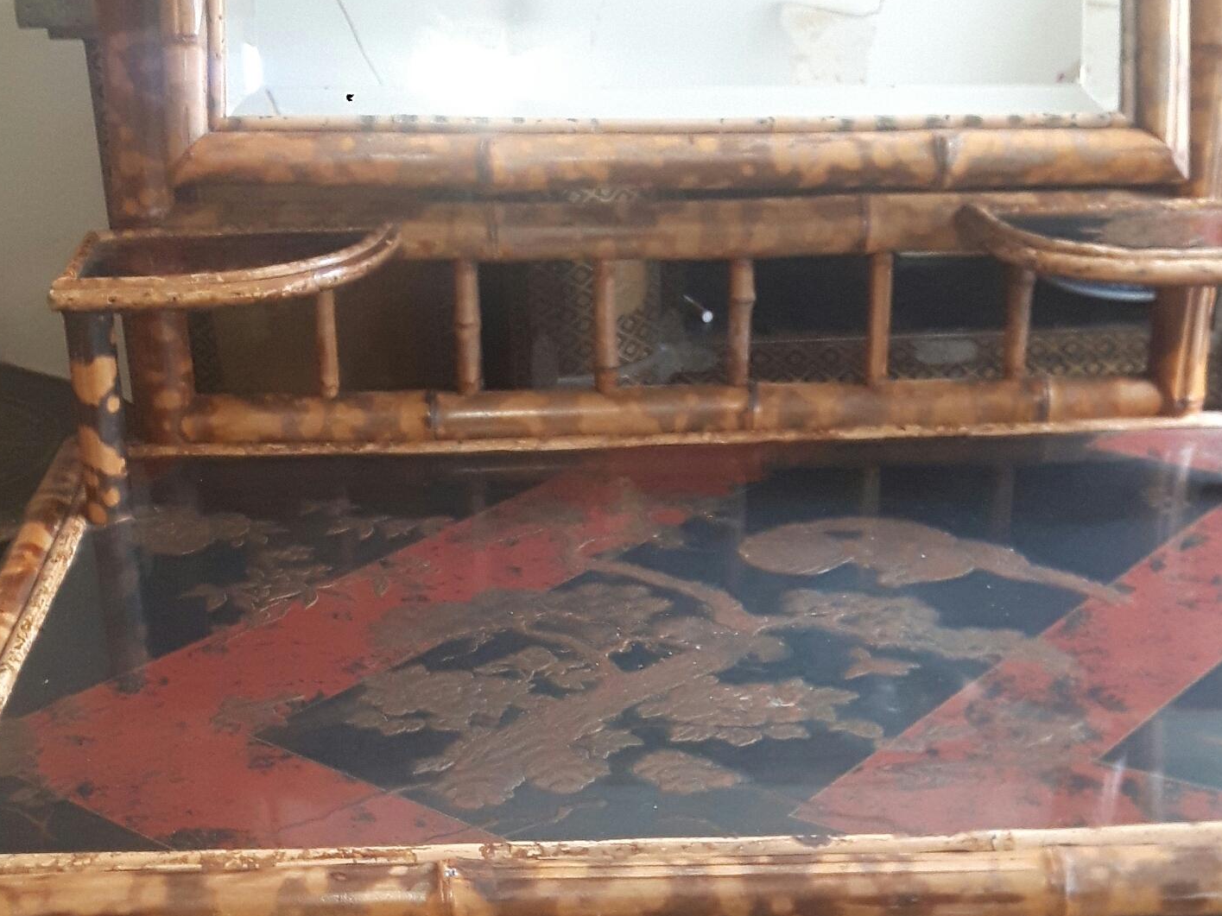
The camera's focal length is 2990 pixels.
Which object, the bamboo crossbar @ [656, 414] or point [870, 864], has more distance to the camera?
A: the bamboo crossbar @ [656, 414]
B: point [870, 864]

A: the bamboo crossbar @ [656, 414]

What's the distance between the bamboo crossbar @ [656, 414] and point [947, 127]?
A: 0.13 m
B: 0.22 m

B: 0.22 m

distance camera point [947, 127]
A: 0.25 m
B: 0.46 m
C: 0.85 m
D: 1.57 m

D: 1.57 m

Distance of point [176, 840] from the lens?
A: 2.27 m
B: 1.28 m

B: 1.28 m

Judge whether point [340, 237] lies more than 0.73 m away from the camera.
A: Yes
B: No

A: Yes

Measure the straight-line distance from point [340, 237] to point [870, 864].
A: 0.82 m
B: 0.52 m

B: 0.52 m

